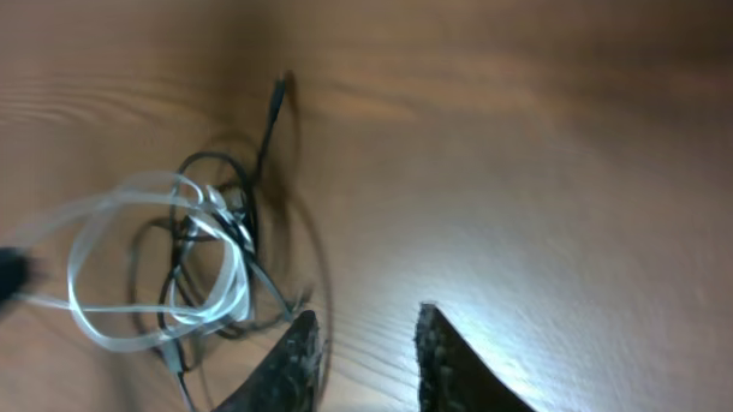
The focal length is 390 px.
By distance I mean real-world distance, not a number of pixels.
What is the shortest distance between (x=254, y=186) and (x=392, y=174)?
11.5 cm

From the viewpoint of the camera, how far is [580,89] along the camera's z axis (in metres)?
0.193

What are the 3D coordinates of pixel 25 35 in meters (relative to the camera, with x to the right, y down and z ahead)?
(-0.414, -0.207, 0.461)

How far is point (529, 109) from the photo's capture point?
0.204 m

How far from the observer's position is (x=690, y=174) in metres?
0.175

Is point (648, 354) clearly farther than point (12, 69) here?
No

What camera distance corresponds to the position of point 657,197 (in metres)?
0.181

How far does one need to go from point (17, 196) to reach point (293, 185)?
0.455 meters

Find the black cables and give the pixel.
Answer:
(272,119)

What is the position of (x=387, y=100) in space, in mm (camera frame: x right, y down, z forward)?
(13, -65, 241)

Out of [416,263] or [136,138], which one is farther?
[136,138]

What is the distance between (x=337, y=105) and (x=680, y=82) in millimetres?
180

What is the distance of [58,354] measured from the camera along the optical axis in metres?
0.461

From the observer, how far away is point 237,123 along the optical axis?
0.302 metres

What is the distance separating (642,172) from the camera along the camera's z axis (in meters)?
0.183

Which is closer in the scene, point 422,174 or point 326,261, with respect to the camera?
point 422,174

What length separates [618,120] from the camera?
18.6 centimetres

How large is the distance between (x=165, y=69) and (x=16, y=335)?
1.496 ft
